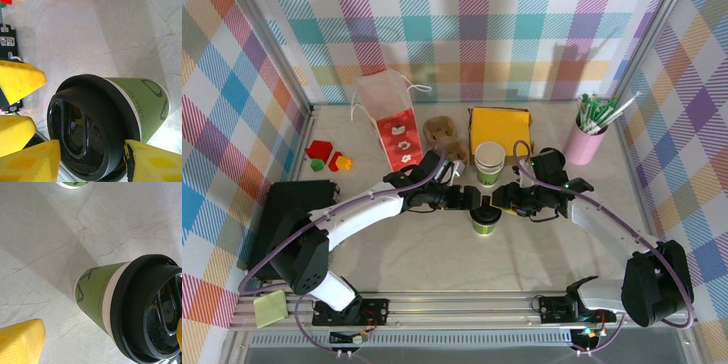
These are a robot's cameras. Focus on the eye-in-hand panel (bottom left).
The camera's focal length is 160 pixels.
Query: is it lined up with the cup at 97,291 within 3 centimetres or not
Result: Yes
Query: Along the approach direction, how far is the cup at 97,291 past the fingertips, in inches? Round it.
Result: 2
